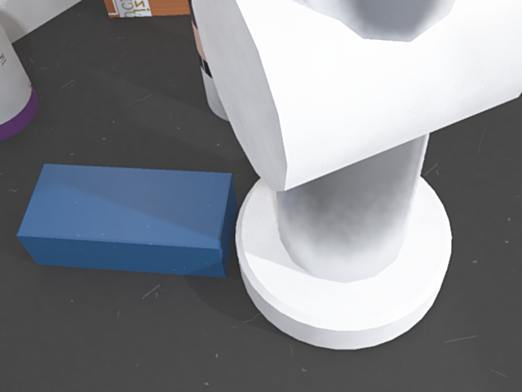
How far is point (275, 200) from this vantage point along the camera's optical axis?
39.3 cm

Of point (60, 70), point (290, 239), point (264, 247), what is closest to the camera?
point (290, 239)

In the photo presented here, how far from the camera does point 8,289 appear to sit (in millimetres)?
410

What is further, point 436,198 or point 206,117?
point 206,117

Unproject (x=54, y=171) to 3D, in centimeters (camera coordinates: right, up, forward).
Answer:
(-13.4, 1.6, 41.4)

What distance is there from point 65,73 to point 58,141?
72 millimetres

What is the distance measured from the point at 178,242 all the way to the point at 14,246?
0.13m

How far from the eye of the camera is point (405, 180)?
295 mm

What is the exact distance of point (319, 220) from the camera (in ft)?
1.02

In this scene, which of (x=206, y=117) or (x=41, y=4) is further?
(x=41, y=4)

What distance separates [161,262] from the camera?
396 mm

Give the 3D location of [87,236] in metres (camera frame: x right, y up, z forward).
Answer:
(-0.104, -0.024, 0.383)

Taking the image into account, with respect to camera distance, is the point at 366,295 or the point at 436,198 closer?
the point at 366,295

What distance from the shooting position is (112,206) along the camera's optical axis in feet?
1.29

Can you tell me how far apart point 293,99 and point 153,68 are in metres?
0.33

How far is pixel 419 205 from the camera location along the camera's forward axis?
38.4cm

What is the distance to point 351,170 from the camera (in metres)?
0.27

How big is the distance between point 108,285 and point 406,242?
0.615 ft

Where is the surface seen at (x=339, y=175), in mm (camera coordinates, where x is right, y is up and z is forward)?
(34, 9, 277)

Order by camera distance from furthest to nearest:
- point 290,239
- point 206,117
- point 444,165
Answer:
1. point 206,117
2. point 444,165
3. point 290,239

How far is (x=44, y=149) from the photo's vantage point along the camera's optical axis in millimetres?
476

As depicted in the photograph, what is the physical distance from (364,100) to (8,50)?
32.7cm

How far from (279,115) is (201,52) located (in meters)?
0.24
